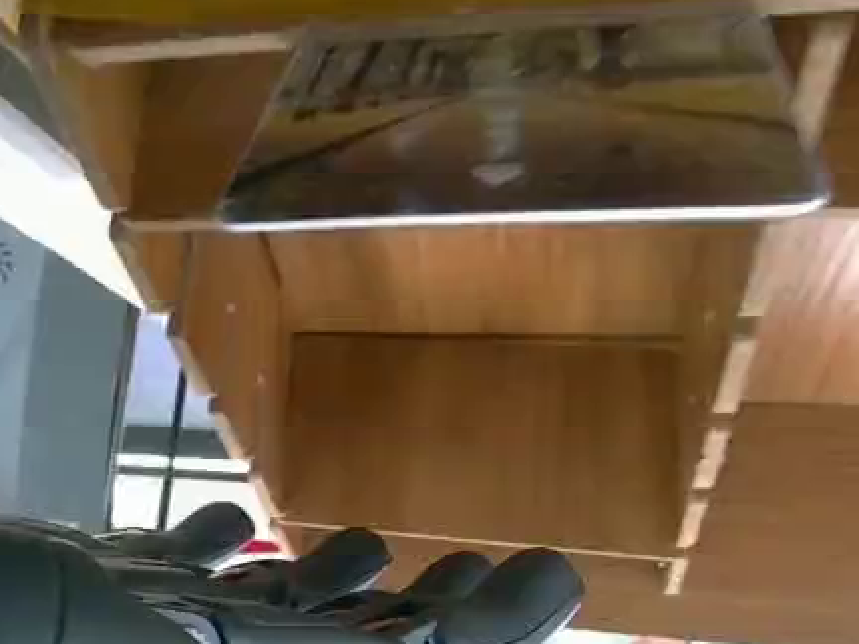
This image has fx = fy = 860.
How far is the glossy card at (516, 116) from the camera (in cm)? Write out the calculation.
Real size ≈ 5.4 cm
Opposite edges: (259, 123), (791, 109)
Size in pixels = √((791 - 259)² + (123 - 109)²) = 532 px
Depth = focal length · real size / size in pixels = 860 · 5.4 / 532 = 8.7 cm
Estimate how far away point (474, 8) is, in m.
0.10
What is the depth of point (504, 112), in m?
0.09
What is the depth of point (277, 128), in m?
0.10
